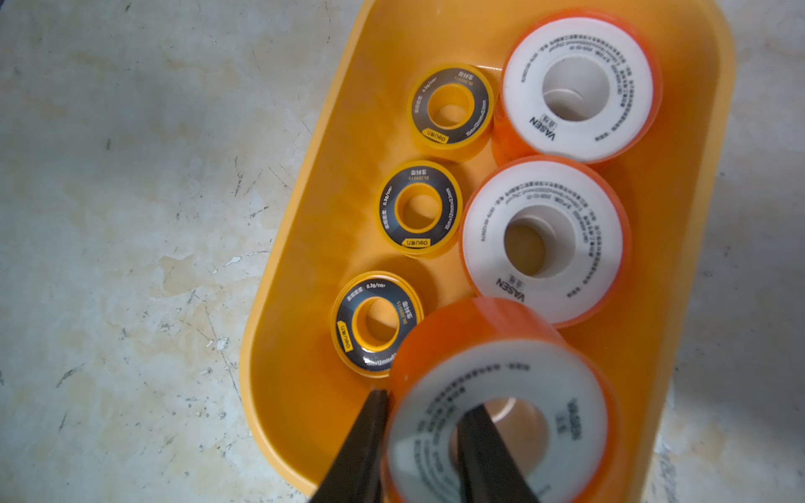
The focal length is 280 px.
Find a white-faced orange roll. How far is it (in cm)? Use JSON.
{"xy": [580, 98], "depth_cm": 14.6}
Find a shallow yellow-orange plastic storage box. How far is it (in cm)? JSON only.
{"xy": [303, 392], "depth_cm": 14.0}
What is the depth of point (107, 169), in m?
0.237
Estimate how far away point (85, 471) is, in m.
0.202
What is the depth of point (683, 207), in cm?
10.9
